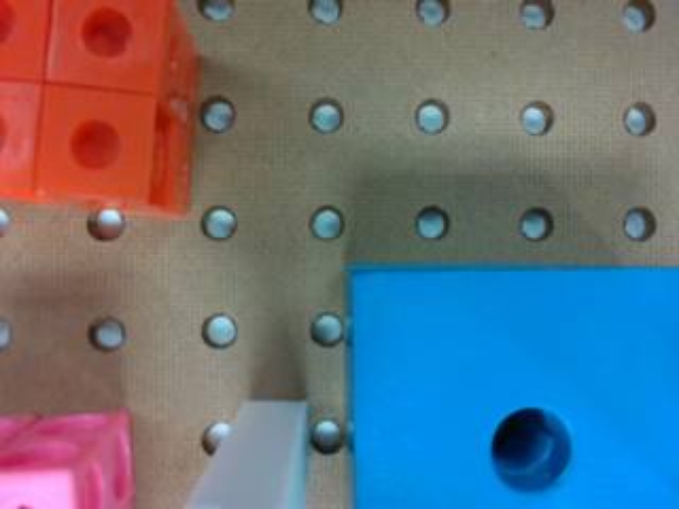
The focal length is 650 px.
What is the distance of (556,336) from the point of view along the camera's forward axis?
127mm

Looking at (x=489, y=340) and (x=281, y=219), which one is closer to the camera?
(x=489, y=340)

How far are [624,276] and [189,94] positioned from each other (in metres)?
0.098

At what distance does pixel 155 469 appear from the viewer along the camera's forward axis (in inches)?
5.98

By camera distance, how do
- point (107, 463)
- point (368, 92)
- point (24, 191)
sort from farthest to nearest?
1. point (368, 92)
2. point (107, 463)
3. point (24, 191)

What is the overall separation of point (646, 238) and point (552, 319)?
0.164 feet

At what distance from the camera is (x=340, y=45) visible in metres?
0.153

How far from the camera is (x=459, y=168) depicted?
15.6 cm

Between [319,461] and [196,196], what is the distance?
69mm

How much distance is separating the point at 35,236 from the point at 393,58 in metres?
0.092

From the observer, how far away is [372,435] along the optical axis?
12.5cm

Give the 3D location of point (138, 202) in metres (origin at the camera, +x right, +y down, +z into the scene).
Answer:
(-0.035, -0.009, 0.114)

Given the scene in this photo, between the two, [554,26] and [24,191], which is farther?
[554,26]

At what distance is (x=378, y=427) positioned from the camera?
12.5 cm

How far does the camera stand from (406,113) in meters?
0.155

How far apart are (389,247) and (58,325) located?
0.257 ft

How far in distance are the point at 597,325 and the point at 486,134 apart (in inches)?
2.09

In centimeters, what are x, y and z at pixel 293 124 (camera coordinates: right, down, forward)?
(-1.1, -3.0, 15.3)

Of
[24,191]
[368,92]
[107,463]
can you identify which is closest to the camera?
[24,191]

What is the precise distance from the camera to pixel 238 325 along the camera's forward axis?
15.3 centimetres

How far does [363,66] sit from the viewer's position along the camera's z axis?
0.504 feet

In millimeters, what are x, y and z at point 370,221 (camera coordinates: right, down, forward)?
(7, -8, 154)

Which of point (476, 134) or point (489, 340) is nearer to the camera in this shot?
point (489, 340)
